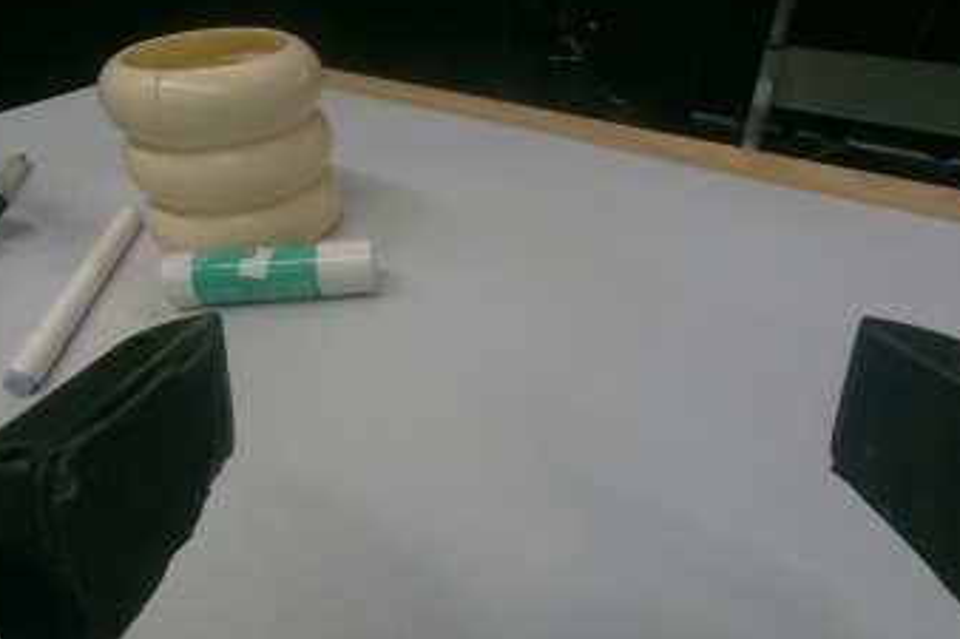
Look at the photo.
Measured along its longest side, the green glue stick at (325, 268) is about 3.8 in.
Measured in 3D, the distance from the green glue stick at (325, 268) to the pen at (35, 356) is 4.8 in.
The breadth of the green glue stick at (325, 268) is about 0.9 in.
